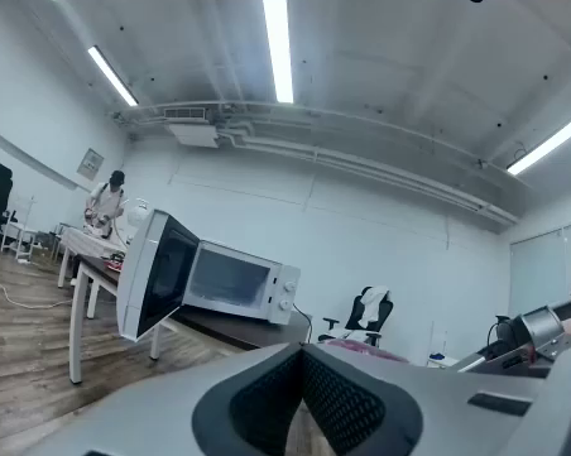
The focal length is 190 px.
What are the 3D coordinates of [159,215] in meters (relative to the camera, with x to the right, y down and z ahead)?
(-0.229, -0.026, 0.321)

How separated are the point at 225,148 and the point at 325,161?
1.957 metres

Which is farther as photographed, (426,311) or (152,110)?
(152,110)

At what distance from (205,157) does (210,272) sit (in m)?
3.391

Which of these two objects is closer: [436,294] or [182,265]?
[182,265]

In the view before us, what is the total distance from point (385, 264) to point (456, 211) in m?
1.802

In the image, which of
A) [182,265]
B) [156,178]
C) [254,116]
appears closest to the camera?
[182,265]

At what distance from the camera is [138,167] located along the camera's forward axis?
3.616 m

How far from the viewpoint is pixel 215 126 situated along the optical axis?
2.867 metres

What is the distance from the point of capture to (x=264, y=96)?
2.674m

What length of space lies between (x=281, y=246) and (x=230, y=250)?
2.106 metres

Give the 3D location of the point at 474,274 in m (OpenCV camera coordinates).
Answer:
(3.153, 0.726, 2.250)

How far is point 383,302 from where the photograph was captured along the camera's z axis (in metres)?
1.898

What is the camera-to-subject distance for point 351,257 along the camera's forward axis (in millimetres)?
2615

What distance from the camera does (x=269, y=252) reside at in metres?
2.784

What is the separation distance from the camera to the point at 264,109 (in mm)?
2853

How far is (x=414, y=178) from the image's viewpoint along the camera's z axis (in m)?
2.335

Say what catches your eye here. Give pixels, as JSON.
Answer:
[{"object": "microwave", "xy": [233, 281]}]
